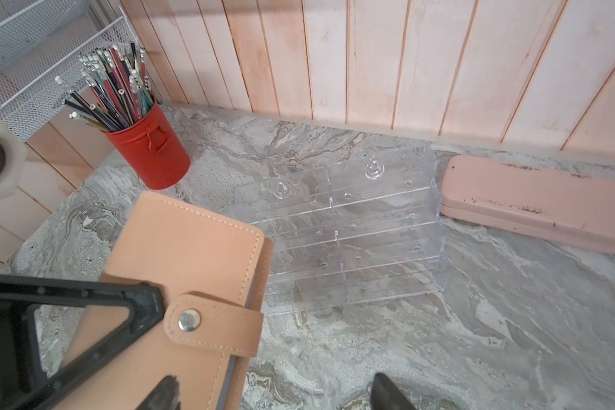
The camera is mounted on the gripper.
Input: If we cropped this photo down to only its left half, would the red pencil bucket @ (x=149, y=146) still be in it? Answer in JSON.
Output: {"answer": "yes"}
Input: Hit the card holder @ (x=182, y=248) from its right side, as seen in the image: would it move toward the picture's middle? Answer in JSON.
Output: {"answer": "no"}
